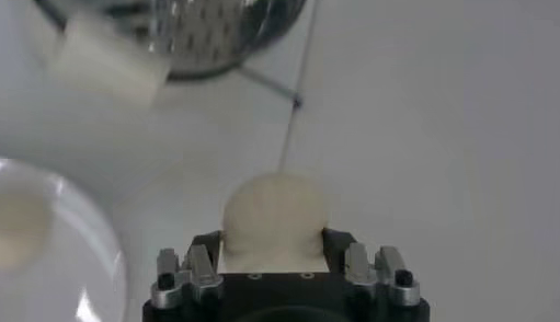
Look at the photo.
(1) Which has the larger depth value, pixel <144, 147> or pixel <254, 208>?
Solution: Pixel <144, 147>.
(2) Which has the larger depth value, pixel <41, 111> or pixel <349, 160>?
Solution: Pixel <349, 160>.
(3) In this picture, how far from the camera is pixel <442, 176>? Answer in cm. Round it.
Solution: 64 cm.
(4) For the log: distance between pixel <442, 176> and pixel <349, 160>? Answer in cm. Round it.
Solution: 17 cm.
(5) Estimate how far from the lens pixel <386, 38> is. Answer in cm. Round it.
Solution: 67 cm.
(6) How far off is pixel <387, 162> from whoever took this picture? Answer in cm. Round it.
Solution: 61 cm.
